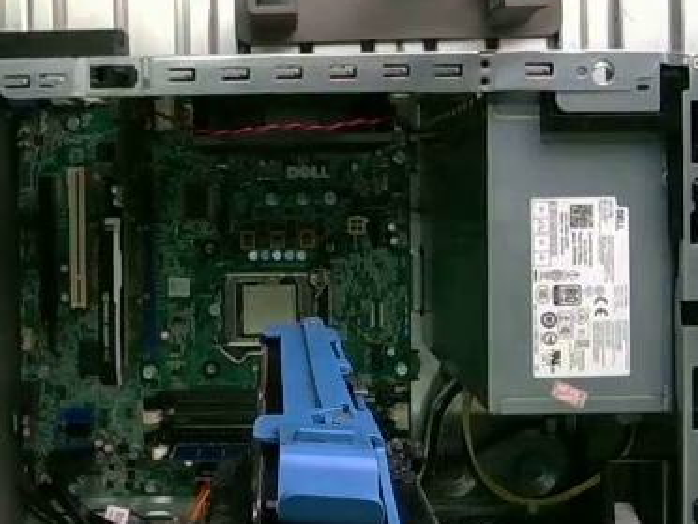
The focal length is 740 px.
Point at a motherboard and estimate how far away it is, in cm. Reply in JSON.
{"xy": [177, 237], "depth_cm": 46.1}
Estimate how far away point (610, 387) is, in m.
0.32
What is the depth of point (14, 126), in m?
0.46
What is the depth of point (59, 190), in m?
0.46
